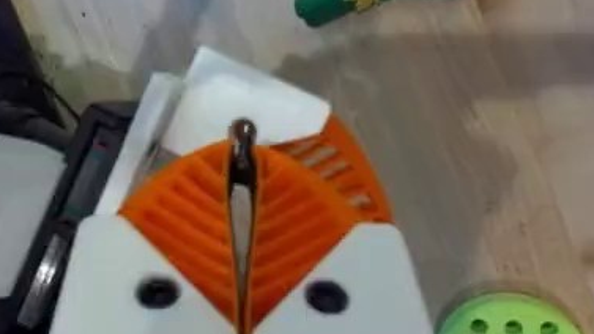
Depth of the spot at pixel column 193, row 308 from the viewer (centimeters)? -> 11.0 cm
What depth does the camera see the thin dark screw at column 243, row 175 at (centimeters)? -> 16.5 cm
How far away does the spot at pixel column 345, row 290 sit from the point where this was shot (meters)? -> 0.119 m
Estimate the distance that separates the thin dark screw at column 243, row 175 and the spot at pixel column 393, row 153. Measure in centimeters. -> 21.6 cm
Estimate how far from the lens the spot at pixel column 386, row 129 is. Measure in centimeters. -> 36.5 cm
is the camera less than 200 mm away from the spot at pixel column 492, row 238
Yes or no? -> no
